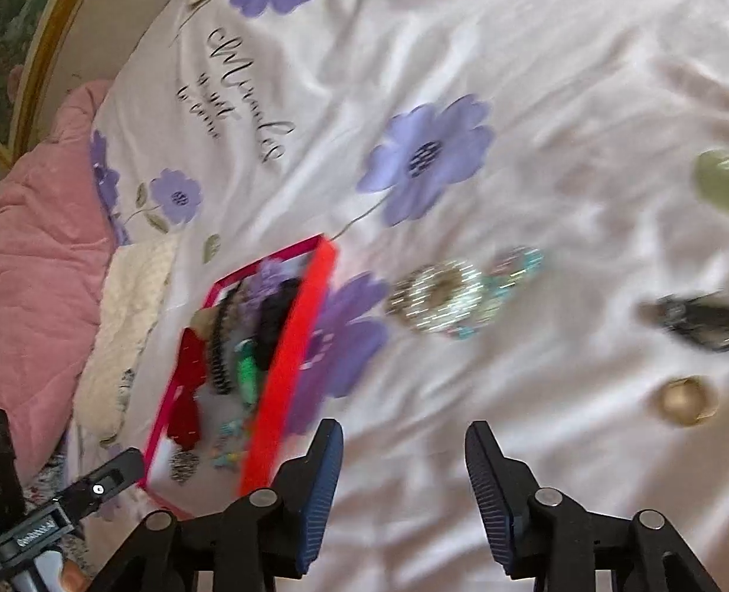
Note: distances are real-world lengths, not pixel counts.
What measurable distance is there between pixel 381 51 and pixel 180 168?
1.450 ft

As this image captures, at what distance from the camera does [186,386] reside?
34.1cm

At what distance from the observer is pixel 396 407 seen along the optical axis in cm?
21.2

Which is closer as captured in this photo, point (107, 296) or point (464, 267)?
point (464, 267)

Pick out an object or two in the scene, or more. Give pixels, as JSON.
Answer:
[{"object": "pink quilt", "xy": [7, 285]}, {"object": "black clip", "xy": [722, 320]}, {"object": "gold ring", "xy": [686, 400]}]

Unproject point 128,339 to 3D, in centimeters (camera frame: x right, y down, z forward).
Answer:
(-45.2, 6.9, 58.3)

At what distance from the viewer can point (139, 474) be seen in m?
0.176

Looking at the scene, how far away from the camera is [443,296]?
0.758ft

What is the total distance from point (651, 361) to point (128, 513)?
579mm

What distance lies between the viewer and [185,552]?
60mm

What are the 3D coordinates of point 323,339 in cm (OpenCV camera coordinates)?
(-3.5, 3.6, 30.5)

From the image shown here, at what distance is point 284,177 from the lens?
1.631 feet

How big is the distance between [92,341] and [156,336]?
0.880 ft

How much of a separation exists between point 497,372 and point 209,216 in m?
0.603

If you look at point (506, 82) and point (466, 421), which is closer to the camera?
point (466, 421)

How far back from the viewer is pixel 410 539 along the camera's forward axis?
0.149 meters

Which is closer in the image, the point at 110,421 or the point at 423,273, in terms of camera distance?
the point at 423,273

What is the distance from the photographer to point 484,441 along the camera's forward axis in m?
0.092
